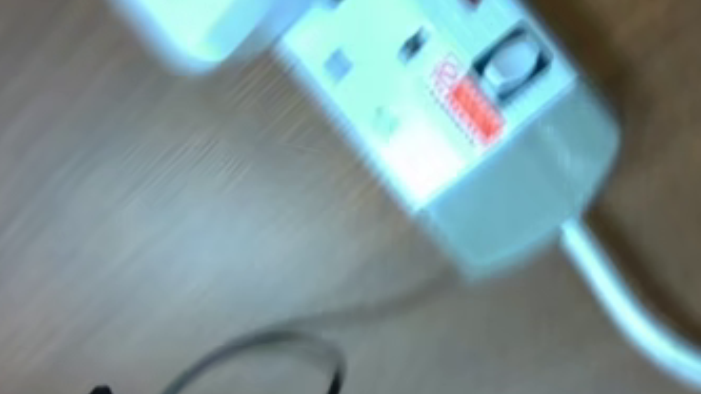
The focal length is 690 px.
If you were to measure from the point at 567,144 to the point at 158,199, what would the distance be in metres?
0.167

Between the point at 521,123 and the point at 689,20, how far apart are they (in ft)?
0.193

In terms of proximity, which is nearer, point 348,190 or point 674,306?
point 674,306

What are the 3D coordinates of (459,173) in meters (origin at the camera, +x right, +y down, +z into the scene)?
(0.035, -0.007, 0.212)

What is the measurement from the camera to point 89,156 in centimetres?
29.4

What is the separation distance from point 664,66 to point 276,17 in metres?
0.117

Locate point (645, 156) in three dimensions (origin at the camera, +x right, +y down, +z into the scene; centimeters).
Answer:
(9.4, -1.3, 20.7)

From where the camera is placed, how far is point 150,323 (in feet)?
1.021

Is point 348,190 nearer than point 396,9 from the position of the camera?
No

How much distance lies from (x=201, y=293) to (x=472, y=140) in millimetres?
145

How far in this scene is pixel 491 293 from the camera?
243 mm

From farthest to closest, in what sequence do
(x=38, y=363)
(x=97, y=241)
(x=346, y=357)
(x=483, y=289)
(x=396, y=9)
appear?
(x=38, y=363) → (x=97, y=241) → (x=346, y=357) → (x=483, y=289) → (x=396, y=9)

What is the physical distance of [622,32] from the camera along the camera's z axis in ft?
0.650

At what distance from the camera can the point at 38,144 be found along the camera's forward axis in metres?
0.302

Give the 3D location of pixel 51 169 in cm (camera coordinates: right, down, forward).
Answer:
(-12.2, -1.2, 30.4)

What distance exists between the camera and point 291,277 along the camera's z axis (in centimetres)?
27.4

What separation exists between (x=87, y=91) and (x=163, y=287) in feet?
0.278

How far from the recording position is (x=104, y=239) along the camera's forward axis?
30.5cm

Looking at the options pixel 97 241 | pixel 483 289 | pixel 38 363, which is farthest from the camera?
pixel 38 363

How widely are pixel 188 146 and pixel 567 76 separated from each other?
0.488 ft

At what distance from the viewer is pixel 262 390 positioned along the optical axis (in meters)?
0.299

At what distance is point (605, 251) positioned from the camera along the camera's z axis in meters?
0.221

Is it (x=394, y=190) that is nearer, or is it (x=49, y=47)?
(x=394, y=190)
